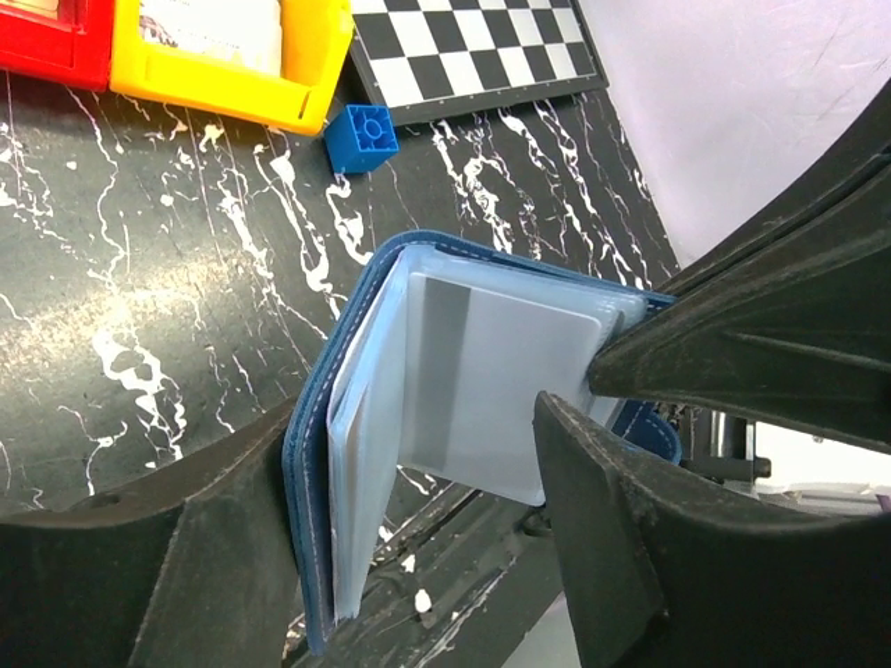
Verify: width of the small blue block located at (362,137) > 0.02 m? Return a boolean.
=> true
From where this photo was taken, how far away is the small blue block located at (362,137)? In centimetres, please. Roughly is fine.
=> about 36 cm
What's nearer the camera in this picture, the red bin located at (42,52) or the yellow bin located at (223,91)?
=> the red bin
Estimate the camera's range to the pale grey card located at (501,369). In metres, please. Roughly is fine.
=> about 0.16 m
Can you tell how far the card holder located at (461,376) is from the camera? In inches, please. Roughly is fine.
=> about 6 in
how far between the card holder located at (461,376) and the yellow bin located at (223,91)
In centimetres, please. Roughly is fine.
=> about 25 cm
